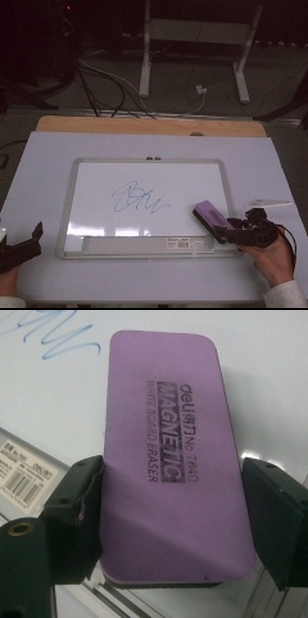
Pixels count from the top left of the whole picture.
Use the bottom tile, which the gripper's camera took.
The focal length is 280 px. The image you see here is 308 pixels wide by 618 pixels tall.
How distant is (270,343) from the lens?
0.17 m

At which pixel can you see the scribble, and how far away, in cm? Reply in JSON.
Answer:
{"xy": [46, 336], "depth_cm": 24.0}

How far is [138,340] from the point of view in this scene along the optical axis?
0.14m

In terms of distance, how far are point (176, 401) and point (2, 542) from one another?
0.08 metres

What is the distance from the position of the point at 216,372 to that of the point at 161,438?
2.01 inches

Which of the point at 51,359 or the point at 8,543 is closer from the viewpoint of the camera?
the point at 8,543

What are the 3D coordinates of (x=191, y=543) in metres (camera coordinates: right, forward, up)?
(0.011, 0.084, -0.024)

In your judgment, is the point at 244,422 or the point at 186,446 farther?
the point at 244,422

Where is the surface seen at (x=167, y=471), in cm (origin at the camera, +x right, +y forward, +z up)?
(0.4, 9.4, -0.2)

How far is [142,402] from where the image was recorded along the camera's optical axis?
0.363ft

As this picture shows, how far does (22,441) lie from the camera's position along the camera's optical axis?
19.2cm

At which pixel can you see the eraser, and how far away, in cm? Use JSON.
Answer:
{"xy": [171, 456], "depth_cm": 9.7}

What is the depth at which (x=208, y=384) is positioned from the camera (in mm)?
123

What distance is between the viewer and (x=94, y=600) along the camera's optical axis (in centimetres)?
13.9

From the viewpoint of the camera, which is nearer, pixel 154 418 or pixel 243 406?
pixel 154 418

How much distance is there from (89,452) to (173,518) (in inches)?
4.03

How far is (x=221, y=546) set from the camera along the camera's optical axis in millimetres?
85

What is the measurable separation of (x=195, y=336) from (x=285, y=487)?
0.10 meters

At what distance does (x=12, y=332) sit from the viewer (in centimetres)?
25.9
